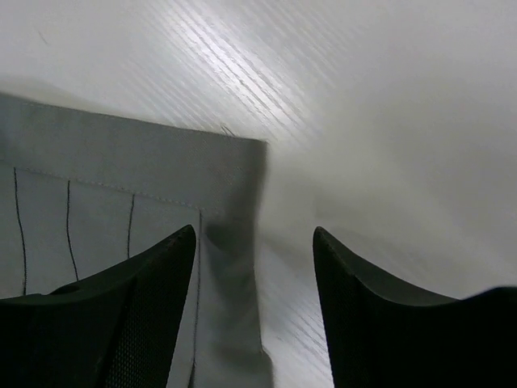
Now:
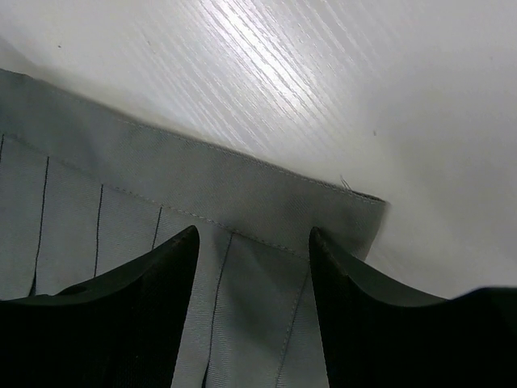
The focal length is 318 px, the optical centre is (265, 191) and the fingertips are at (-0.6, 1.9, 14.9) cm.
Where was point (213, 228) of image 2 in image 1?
[116, 193]
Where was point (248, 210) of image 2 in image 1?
[146, 171]
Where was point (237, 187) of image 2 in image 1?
[134, 151]
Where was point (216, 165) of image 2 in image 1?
[114, 133]
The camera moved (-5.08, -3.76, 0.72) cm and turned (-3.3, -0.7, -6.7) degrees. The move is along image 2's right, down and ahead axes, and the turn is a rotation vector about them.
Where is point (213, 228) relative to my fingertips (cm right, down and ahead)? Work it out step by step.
Same point in image 1: (116, 193)
Lens distortion: small
With the camera's turn undone = (116, 193) rotated by (3.3, 0.7, 6.7) degrees = (122, 158)
Parallax in x = 122 - 213 = -91 px
Pixels from centre = 122 - 265 = -143 px
Depth = (focal length * move right - pixels from centre * move ahead) / parallax = (318 * (-5.08) - (-143) * 0.72) / (-91) = (-1615.44 - (-102.96)) / (-91) = -1512.48 / (-91) = 16.6 cm
Right of the camera = (x - centre x) * depth / focal length = (213 - 265) * 16.6 / 318 = -2.7 cm
Down from the camera = (y - centre y) * depth / focal length = (228 - 191) * 16.6 / 318 = 1.9 cm
From the fingertips = (right, down, depth) - fingertips = (-2.7, 1.9, 16.6) - (-0.6, 1.9, 14.9) = (-2.1, 0.0, 1.7) cm
Between the fingers? maybe
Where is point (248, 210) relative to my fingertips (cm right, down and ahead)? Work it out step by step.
Same point in image 1: (146, 171)
Lens distortion: small
With the camera's turn undone = (146, 171) rotated by (3.3, 0.7, 6.7) degrees = (154, 139)
Parallax in x = 154 - 248 = -94 px
Pixels from centre = 154 - 265 = -111 px
Depth = (focal length * move right - pixels from centre * move ahead) / parallax = (318 * (-5.08) - (-111) * 0.72) / (-94) = (-1615.44 - (-79.92)) / (-94) = -1535.52 / (-94) = 16.3 cm
Right of the camera = (x - centre x) * depth / focal length = (248 - 265) * 16.3 / 318 = -0.9 cm
Down from the camera = (y - centre y) * depth / focal length = (210 - 191) * 16.3 / 318 = 1.0 cm
From the fingertips = (right, down, depth) - fingertips = (-0.9, 1.0, 16.3) - (-0.6, 1.9, 14.9) = (-0.3, -0.9, 1.4) cm
Between the fingers? no
